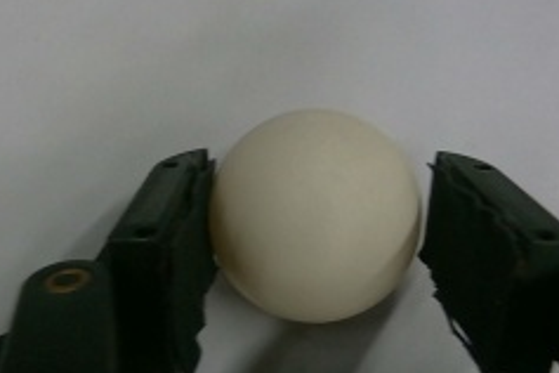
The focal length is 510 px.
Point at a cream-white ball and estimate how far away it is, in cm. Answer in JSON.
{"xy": [317, 213], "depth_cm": 7.2}
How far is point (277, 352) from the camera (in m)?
0.108
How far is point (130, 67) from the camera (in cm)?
13.2
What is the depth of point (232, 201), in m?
0.080
